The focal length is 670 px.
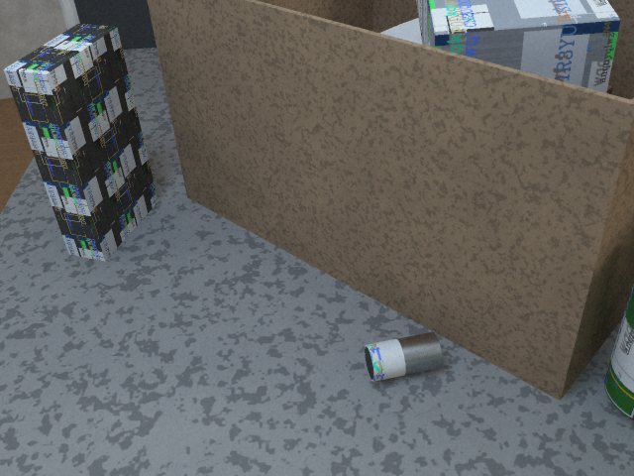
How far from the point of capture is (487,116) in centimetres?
38.6

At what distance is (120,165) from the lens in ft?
1.977

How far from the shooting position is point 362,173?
1.583ft

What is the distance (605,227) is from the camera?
370 millimetres

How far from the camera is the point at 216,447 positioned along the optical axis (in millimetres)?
443

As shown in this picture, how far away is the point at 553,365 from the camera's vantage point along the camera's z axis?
44.6cm

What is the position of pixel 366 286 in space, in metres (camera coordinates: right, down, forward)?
(0.040, 0.039, 0.546)

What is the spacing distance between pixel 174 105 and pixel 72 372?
251 millimetres

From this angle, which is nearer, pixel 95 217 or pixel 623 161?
pixel 623 161

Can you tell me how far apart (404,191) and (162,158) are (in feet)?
1.212

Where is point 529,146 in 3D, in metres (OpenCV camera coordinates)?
(0.119, -0.051, 0.376)

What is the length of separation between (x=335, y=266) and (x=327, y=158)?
0.103 metres

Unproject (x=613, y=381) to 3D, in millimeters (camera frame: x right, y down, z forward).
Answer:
(194, 94, 441)

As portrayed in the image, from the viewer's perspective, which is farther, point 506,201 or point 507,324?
point 507,324

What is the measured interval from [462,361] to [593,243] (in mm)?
150

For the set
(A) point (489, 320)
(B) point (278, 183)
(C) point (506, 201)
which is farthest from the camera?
(B) point (278, 183)

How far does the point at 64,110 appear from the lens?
0.521m

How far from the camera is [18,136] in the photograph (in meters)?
2.634

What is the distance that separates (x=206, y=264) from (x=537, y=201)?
0.307 m

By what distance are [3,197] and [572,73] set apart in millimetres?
2228

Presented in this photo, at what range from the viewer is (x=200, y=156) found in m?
0.623

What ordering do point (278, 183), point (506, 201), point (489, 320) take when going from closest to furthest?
point (506, 201)
point (489, 320)
point (278, 183)
